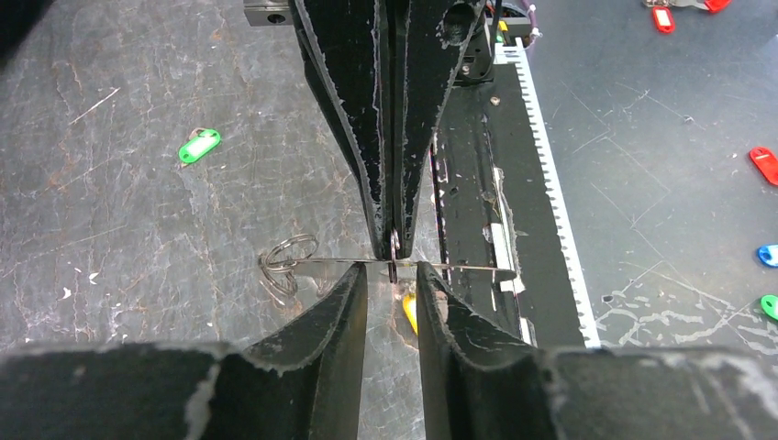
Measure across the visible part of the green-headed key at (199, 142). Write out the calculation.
Physical size ≈ 4.9 cm
Endpoints: (179, 158), (215, 130)
Size in pixels = √((215 - 179)² + (158 - 130)²) = 46 px
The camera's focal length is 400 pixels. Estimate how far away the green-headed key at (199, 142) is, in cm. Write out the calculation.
Distance = focal length × physical size / size in pixels = 400 × 4.9 / 46 = 42.6 cm
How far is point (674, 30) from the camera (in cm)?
51.8
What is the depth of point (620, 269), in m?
0.372
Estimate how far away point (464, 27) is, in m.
0.091
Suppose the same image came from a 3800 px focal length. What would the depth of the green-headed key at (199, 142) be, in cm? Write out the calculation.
Distance = focal length × physical size / size in pixels = 3800 × 4.9 / 46 = 404.8 cm
